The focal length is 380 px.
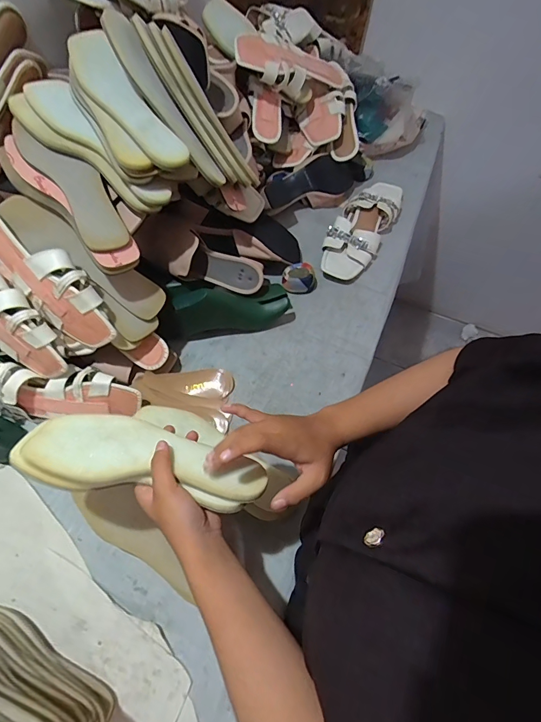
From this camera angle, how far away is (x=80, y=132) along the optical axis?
50.6cm

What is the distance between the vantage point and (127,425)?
1.368ft

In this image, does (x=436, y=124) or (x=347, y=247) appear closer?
(x=347, y=247)

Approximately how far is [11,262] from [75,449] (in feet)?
0.945

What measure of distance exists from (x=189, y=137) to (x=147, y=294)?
0.226 meters

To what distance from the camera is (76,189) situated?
503 mm

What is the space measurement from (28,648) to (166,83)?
718 millimetres

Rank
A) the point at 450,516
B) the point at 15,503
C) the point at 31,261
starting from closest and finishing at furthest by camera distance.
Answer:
the point at 450,516
the point at 31,261
the point at 15,503

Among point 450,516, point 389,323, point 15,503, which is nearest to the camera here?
point 450,516

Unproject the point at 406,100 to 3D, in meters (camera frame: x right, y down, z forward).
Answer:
(0.286, -0.548, 0.796)

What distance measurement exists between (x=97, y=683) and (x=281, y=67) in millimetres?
947

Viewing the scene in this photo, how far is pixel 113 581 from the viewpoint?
0.510 m

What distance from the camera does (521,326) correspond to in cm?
146.4

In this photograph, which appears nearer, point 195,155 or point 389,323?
point 195,155

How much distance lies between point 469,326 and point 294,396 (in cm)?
117.9

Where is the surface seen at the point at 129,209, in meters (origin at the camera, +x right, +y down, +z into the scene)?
(-0.202, -0.216, 0.539)

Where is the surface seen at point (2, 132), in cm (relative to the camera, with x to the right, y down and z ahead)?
(-36.8, -31.5, 51.7)

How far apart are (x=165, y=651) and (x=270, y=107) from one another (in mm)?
878

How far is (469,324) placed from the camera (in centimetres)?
151.6

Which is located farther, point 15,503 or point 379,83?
point 379,83

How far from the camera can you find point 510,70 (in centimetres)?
70.6

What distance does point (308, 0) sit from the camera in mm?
816

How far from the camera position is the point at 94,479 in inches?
14.42
